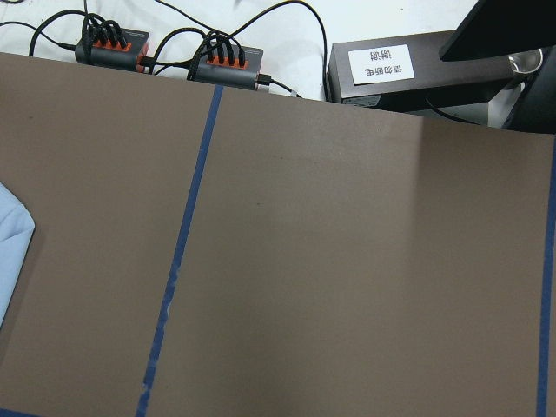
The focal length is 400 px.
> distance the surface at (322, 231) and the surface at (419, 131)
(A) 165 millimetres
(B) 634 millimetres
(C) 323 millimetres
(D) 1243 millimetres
(A)
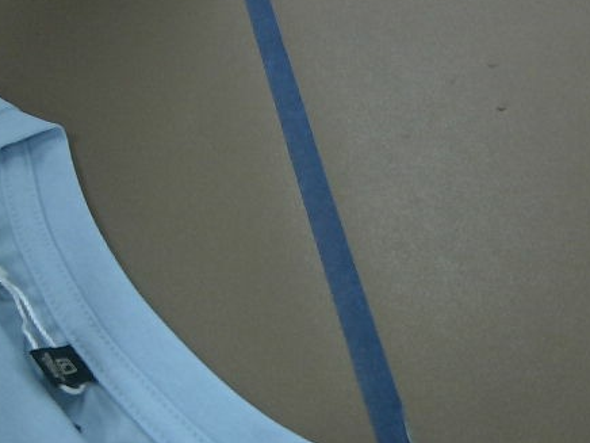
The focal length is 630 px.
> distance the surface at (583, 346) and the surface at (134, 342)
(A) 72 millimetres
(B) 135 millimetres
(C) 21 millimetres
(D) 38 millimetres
(B)
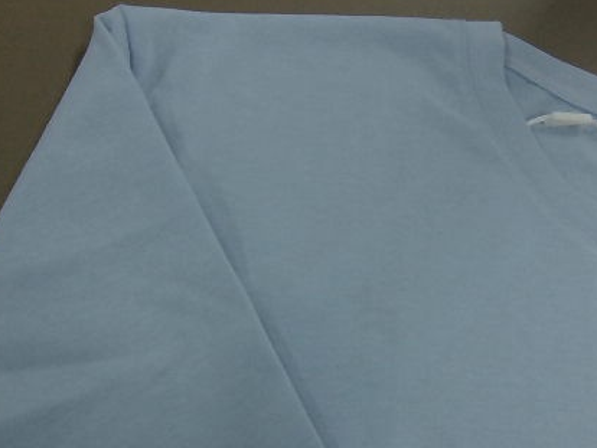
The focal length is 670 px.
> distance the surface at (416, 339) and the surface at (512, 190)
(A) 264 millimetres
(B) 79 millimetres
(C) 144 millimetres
(B)
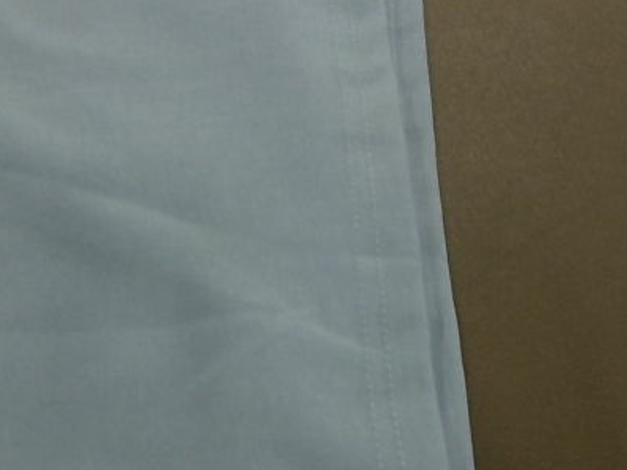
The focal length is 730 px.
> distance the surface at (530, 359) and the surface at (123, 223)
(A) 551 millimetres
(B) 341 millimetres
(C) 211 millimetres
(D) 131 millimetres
(D)
